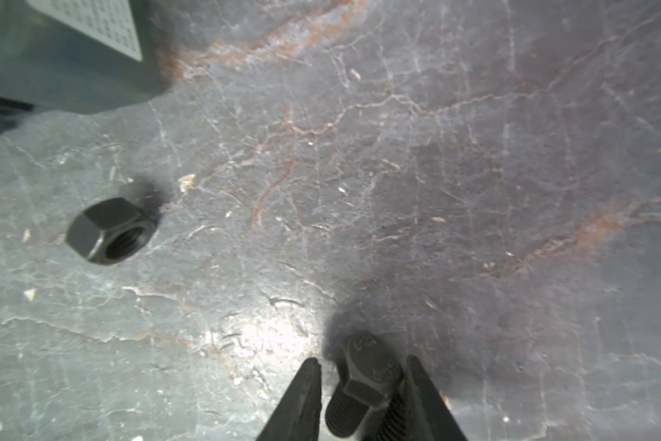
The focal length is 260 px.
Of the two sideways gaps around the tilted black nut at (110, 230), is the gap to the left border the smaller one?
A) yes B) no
A) yes
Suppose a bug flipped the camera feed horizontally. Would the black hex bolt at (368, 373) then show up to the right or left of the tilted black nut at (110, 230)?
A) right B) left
B) left
